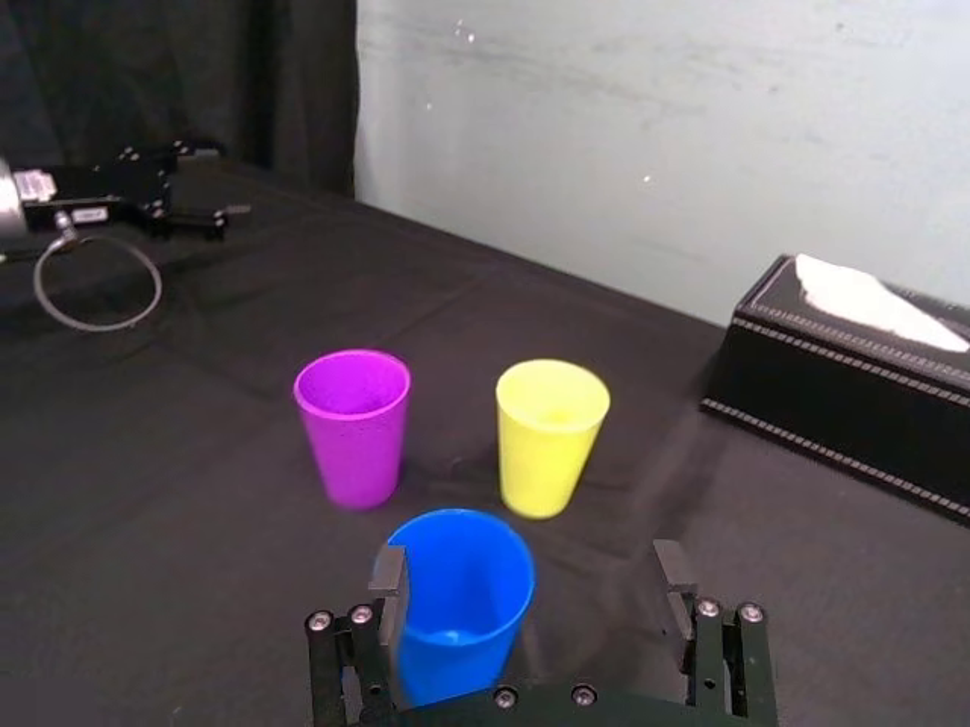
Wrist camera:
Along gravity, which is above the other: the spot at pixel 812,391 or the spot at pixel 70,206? spot at pixel 70,206
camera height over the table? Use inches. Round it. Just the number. 11
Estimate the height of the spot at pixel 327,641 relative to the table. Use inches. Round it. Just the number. 6
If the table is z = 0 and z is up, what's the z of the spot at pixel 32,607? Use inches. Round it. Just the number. 0
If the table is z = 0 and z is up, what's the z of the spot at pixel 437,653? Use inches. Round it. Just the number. 3
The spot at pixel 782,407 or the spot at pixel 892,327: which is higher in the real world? spot at pixel 892,327
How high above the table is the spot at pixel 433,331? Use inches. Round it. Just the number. 0
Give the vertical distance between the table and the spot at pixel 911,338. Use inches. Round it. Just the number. 4
